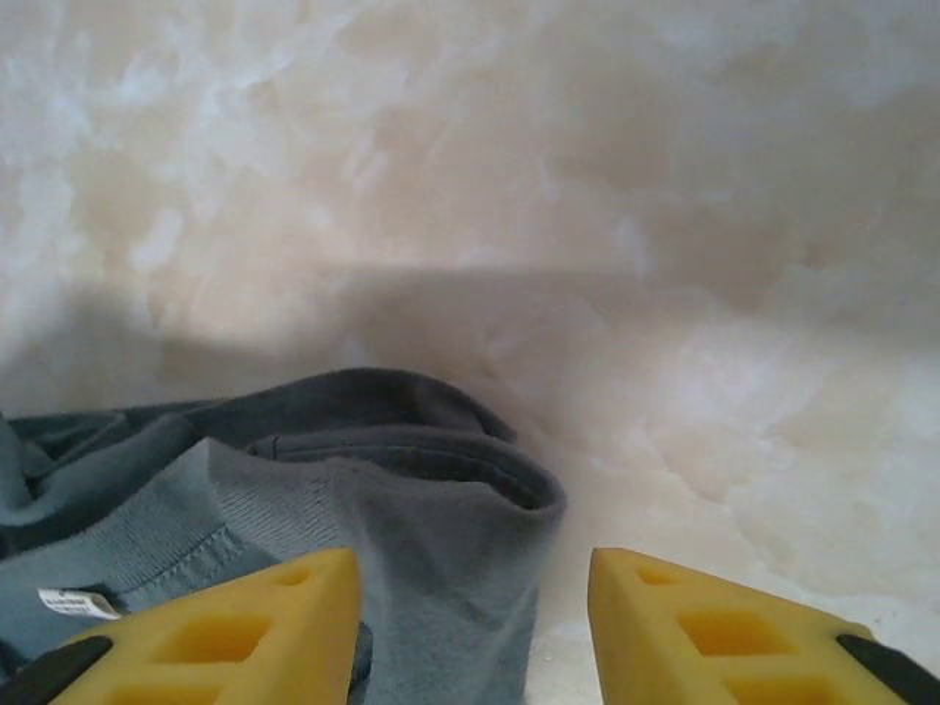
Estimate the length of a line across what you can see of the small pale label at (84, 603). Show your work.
True size ≈ 2.1 cm
Opposite edges: (40, 599), (112, 607)
Size in the image = √((112 - 40)² + (607 - 599)²) = 72 px
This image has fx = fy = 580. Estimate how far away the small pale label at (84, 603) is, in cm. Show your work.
Depth = focal length · true size / size in the image = 580 · 2.1 / 72 = 16.9 cm
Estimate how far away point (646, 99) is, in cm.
15.3
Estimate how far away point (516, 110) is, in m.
0.163
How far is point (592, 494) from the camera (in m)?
0.157
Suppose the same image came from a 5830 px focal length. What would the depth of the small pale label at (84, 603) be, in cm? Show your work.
Depth = focal length · true size / size in the image = 5830 · 2.1 / 72 = 170.0 cm
